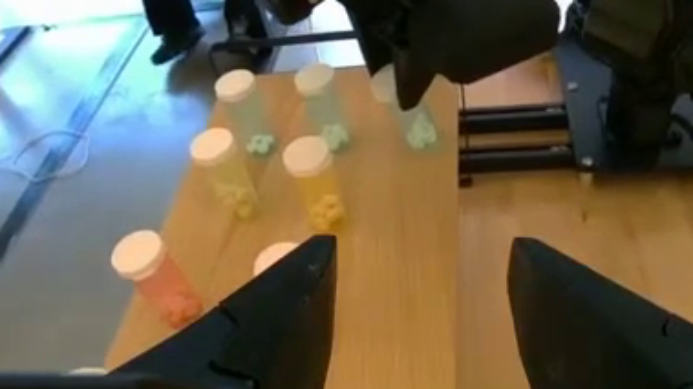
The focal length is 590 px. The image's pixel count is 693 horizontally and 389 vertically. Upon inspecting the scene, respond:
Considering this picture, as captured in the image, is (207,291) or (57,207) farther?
(57,207)

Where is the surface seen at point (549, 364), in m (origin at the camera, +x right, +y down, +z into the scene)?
(0.030, 0.025, 0.087)

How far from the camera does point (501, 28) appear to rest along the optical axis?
251mm

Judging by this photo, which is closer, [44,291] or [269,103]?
[269,103]

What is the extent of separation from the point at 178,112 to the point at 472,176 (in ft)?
5.697

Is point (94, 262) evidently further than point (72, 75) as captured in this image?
No

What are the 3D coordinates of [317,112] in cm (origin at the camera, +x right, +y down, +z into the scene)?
(-1.9, -5.5, 39.3)

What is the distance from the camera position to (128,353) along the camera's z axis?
343 mm

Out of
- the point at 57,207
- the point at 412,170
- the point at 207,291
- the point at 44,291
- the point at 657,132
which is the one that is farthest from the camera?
the point at 57,207

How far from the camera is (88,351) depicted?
4.914 ft

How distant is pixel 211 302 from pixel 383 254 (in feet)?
0.343

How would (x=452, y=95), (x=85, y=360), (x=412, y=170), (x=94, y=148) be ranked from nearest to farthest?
1. (x=412, y=170)
2. (x=452, y=95)
3. (x=85, y=360)
4. (x=94, y=148)

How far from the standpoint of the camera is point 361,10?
11.71 inches

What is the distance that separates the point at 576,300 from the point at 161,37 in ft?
8.695

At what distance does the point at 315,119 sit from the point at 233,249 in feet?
0.332

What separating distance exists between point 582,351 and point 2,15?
3.460 metres

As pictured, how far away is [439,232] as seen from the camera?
0.355 meters

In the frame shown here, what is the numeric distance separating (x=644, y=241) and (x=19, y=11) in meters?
3.224

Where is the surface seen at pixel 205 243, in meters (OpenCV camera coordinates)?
(-0.089, 0.031, 0.384)

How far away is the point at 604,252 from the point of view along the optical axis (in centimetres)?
48.8

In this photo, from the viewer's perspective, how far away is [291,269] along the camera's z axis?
8.9 cm

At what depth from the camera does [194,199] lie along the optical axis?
0.408m

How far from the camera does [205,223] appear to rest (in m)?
0.393
